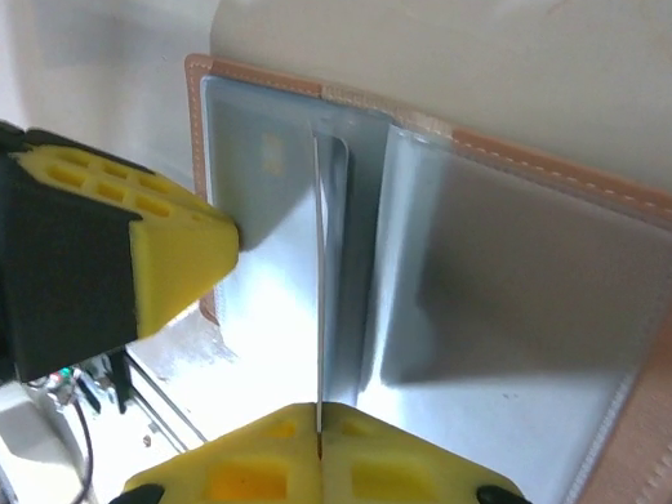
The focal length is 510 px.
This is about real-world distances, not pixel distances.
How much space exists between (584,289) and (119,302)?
0.11 meters

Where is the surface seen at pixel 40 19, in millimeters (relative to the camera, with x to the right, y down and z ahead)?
(-151, -119, 249)

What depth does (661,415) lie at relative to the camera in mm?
93

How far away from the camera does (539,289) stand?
10.2cm

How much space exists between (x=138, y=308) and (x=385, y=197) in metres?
0.07

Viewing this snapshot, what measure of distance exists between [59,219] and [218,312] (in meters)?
0.09

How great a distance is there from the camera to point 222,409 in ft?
0.82

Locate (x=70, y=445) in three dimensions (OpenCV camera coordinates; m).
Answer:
(-0.321, 0.234, 0.595)

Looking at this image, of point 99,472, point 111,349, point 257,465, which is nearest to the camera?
point 257,465

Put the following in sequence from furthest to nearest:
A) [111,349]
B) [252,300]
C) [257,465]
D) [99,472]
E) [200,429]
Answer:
[99,472]
[200,429]
[252,300]
[111,349]
[257,465]

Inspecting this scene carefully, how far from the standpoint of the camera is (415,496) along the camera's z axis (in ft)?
0.24

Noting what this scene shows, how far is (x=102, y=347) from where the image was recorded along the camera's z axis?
5.32 inches

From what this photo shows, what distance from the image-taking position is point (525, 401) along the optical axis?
0.11 metres

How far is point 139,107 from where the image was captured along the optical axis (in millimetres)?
205

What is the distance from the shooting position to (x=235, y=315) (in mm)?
182

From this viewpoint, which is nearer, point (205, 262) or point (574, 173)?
point (574, 173)

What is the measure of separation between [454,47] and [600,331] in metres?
0.06

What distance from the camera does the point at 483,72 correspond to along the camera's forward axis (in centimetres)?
10.1

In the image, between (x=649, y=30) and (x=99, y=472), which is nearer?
(x=649, y=30)

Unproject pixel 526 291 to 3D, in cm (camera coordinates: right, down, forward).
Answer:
(3.8, 0.8, 10.4)

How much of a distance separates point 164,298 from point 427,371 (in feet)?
0.24

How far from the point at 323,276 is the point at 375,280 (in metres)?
0.01

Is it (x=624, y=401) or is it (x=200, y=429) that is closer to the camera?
(x=624, y=401)
